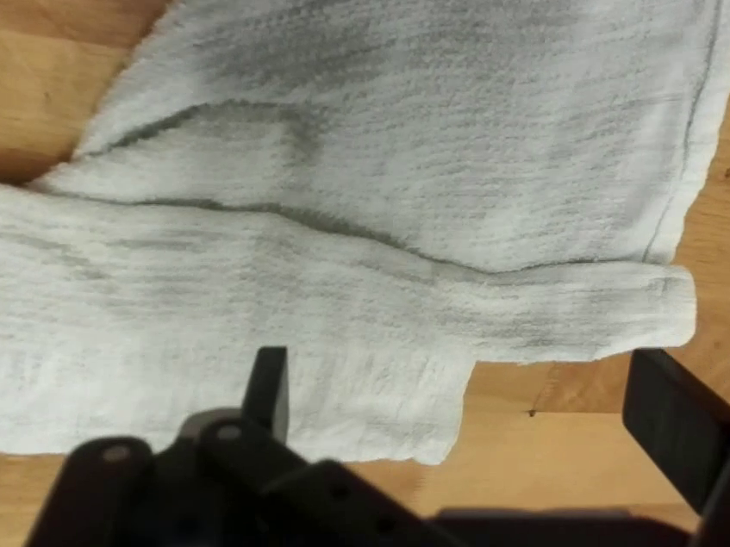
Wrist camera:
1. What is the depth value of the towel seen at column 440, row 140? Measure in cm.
Roughly 22.9 cm
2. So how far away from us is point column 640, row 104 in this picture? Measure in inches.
Roughly 9.2 in
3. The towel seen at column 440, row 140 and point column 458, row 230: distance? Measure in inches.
Roughly 1.6 in
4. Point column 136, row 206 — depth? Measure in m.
Roughly 0.216 m
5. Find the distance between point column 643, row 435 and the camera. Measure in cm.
Roughly 15.3 cm
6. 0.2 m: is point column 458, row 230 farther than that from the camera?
Yes
